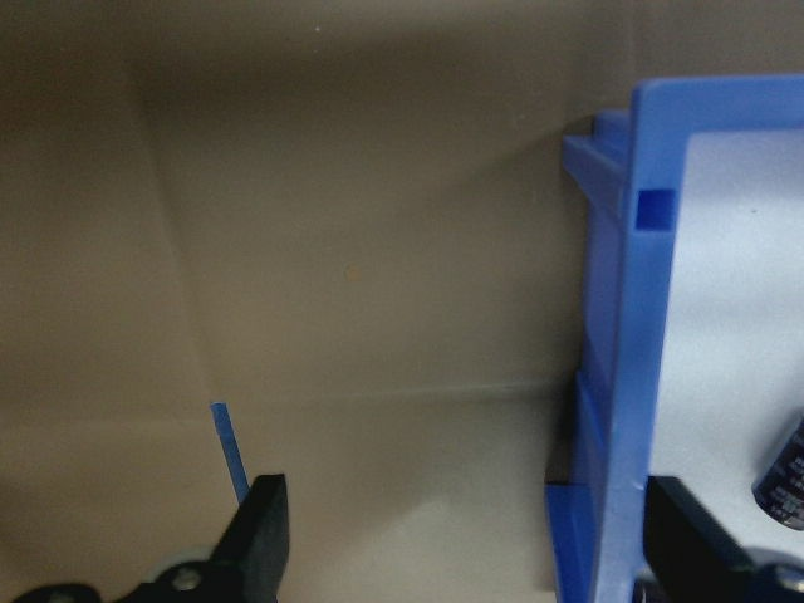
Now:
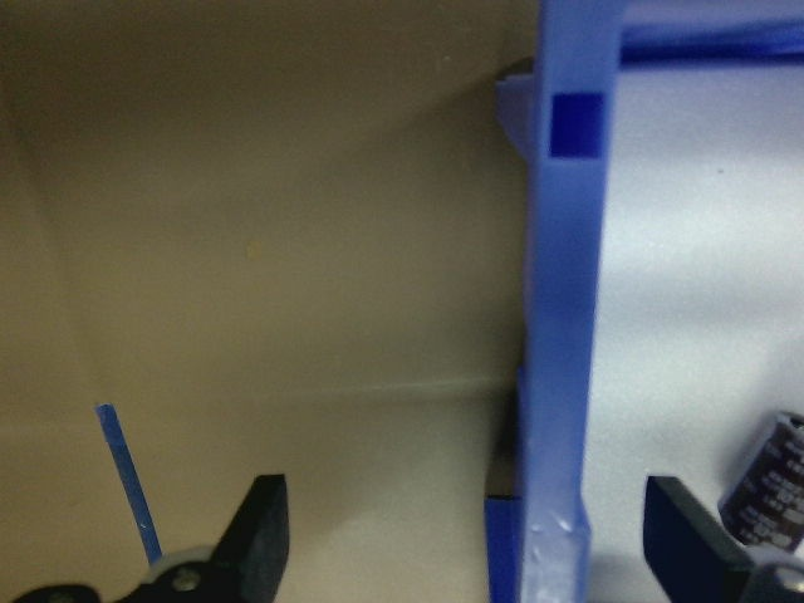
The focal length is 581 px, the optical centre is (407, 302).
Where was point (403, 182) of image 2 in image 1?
[481, 216]
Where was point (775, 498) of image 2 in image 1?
[801, 480]
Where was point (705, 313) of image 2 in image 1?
[740, 326]
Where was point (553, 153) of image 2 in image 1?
[637, 228]
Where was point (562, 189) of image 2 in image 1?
[645, 252]
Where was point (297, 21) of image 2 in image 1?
[396, 86]
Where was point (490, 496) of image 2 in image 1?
[549, 482]
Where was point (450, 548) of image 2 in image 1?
[513, 528]
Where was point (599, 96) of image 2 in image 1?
[673, 191]
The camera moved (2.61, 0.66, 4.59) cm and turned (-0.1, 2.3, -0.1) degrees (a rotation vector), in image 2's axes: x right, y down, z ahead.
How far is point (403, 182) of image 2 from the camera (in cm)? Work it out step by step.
Same point in image 1: (481, 216)
Lens distortion: small
With the camera's turn undone = (481, 216) rotated by (0.1, -2.3, 0.1) degrees = (458, 215)
Shift in x = 458 − 403 = 55 px
Pixels from centre = 458 − 407 = 51 px
Depth = (focal length × move right − pixels from centre × move ahead) / shift = (581 × 2.61 − 51 × 4.59) / 55 = (1516.41 − 234.09) / 55 = 1282.32 / 55 = 23.3 cm
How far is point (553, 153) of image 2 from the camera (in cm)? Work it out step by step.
Same point in image 1: (637, 228)
Lens distortion: small
With the camera's turn undone = (637, 228) rotated by (0.1, -2.3, 0.1) degrees = (611, 228)
Shift in y = 228 − 153 = 75 px
Pixels from centre = 228 − 302 = -74 px
Depth = (focal length × move down − pixels from centre × move ahead) / shift = (581 × 0.66 − (-74) × 4.59) / 75 = (383.46 − (-339.66)) / 75 = 723.12 / 75 = 9.6 cm
